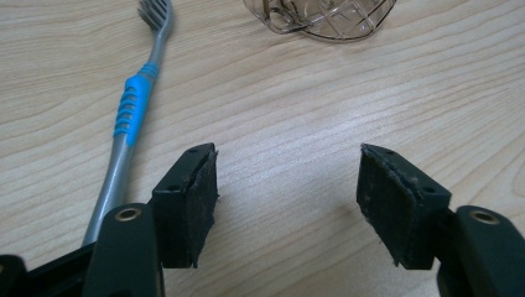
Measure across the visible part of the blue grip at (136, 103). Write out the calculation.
Physical size: about 1.2 cm
Endpoints: (121, 98), (146, 106)
Size in the image = sqrt((146 - 121)^2 + (106 - 98)^2) = 26 px
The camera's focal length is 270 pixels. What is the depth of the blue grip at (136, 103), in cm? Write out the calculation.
Depth = focal length * physical size / size in the image = 270 * 1.2 / 26 = 12.5 cm
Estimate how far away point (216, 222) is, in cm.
10.6
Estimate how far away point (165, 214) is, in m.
0.067
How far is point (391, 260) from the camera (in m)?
0.102
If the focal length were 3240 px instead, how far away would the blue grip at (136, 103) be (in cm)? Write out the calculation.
Depth = focal length * physical size / size in the image = 3240 * 1.2 / 26 = 149.5 cm
